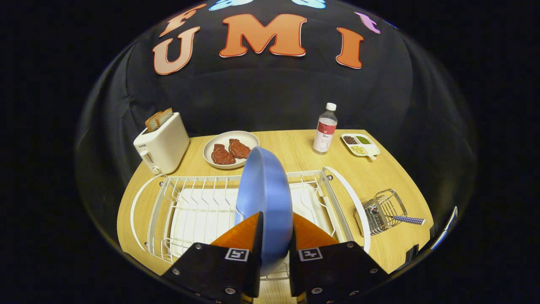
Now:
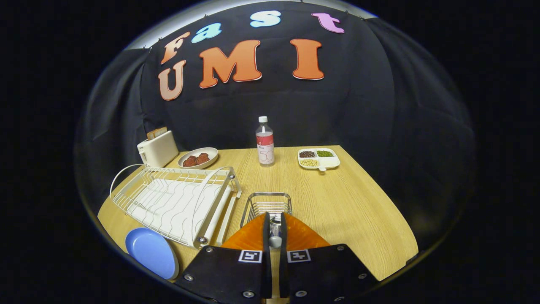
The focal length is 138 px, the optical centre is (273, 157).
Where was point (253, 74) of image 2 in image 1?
[296, 50]
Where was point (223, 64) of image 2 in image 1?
[258, 33]
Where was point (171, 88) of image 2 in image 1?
[172, 59]
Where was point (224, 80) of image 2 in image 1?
[257, 50]
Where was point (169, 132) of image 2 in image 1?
[177, 115]
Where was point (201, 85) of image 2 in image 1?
[222, 54]
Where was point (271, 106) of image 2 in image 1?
[309, 86]
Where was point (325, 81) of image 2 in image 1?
[361, 71]
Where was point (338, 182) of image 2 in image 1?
[384, 169]
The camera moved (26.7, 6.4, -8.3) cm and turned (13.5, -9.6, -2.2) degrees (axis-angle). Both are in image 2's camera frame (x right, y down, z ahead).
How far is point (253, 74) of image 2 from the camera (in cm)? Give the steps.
Same point in image 1: (296, 50)
Lens distortion: too large to triangulate
Depth by eye ≈ 53.9 cm
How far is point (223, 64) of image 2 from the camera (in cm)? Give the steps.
Same point in image 1: (258, 33)
Lens distortion: too large to triangulate
Depth by eye ≈ 50.5 cm
